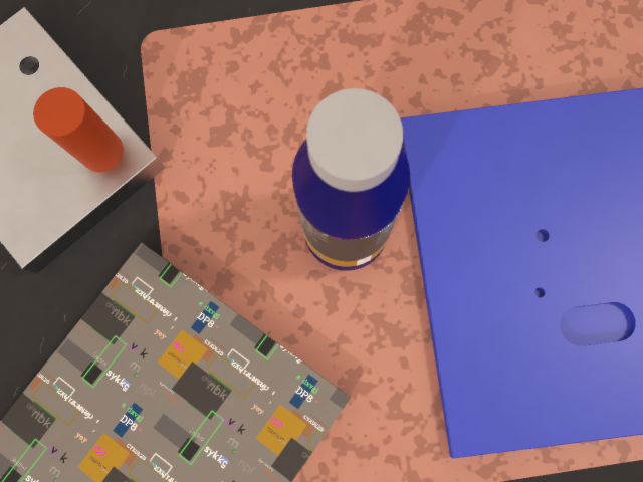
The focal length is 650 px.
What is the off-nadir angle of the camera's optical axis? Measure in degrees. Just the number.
11

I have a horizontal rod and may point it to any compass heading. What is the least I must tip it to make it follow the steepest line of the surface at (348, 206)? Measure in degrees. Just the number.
72

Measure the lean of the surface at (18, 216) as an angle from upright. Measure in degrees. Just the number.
90

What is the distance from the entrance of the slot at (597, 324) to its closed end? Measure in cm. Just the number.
0.5

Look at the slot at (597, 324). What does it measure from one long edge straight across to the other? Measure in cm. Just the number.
1.9

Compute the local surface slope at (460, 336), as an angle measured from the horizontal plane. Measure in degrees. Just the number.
0

